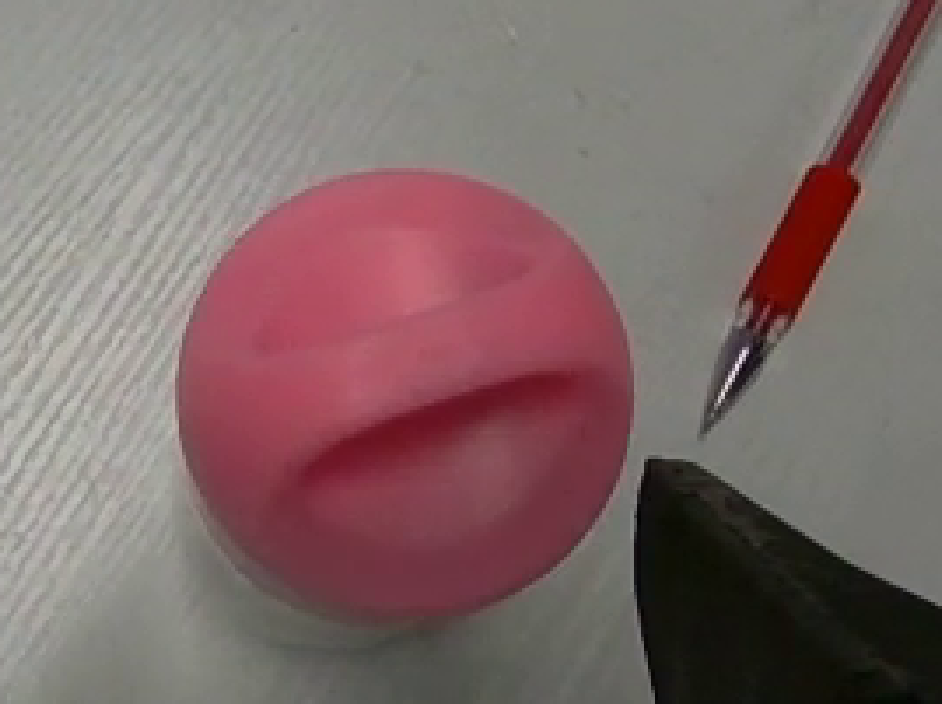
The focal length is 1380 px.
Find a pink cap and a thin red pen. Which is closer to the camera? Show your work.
Pink cap: pixel (404, 373), depth ≈ 11.2 cm
Thin red pen: pixel (824, 197), depth ≈ 25.6 cm
Depths: 11.2 < 25.6
Closer to the camera: pink cap
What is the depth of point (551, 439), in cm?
11.8
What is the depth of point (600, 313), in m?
0.120
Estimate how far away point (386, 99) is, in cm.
25.8
